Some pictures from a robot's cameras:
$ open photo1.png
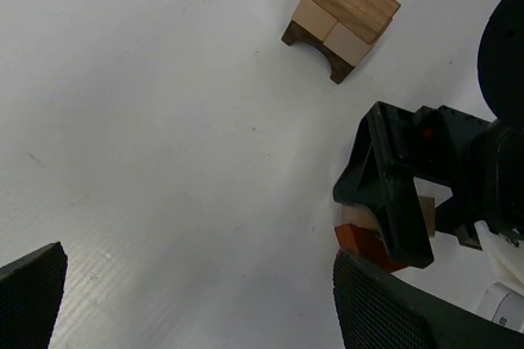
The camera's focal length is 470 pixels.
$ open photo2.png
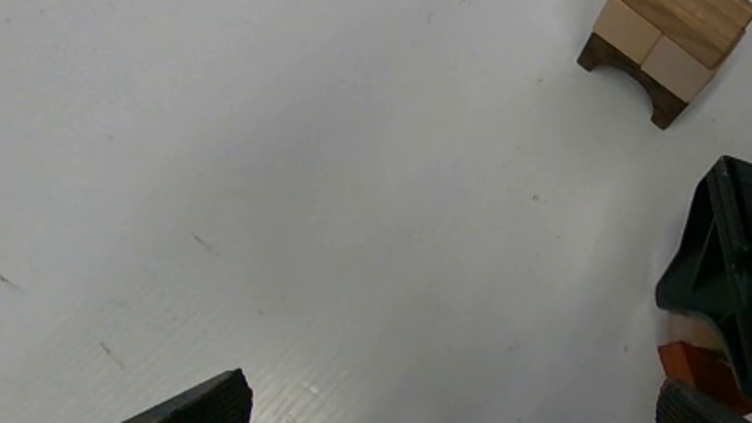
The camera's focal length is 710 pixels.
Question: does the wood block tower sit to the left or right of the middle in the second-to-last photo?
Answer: right

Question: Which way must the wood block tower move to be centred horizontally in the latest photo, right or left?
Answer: left

